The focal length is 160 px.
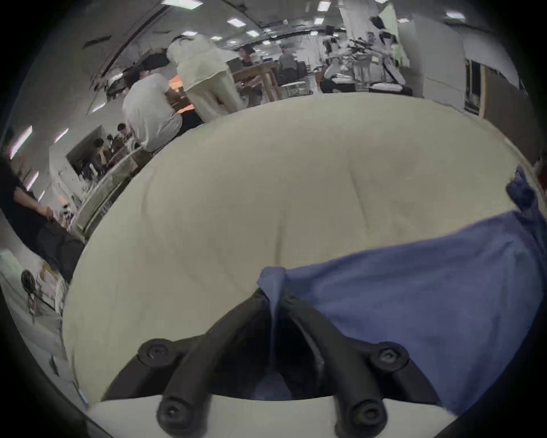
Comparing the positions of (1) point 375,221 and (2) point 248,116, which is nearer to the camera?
(1) point 375,221

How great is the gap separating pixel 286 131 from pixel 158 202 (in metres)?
0.298

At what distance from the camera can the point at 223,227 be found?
6.69 inches

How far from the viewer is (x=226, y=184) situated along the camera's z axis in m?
0.225

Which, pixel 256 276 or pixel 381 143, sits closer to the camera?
pixel 256 276

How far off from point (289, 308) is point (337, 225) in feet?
0.267

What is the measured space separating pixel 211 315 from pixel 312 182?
6.51 inches

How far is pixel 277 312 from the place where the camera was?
0.285ft

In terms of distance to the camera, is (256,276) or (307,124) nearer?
(256,276)

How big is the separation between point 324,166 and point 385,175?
2.99 inches

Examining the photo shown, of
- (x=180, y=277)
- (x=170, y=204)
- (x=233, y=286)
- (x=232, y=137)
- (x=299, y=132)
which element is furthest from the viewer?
(x=232, y=137)

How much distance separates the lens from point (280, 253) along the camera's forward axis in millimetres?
131

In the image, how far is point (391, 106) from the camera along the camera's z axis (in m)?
0.317

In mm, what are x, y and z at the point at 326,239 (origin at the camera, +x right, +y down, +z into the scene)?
(43, 16, 127)

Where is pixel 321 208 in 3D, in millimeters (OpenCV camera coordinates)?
(44, -11, 149)

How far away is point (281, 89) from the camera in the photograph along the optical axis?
161.5cm

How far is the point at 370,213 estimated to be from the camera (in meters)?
0.130

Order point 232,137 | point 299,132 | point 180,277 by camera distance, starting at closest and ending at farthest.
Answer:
point 180,277 → point 299,132 → point 232,137

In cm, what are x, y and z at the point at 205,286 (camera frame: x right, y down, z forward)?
(-6.1, 5.9, 12.9)

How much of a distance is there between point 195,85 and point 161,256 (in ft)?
3.903

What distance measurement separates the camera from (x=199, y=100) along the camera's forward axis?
88.3 centimetres

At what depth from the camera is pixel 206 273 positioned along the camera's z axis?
5.40 inches

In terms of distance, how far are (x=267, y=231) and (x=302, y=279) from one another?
0.177 ft
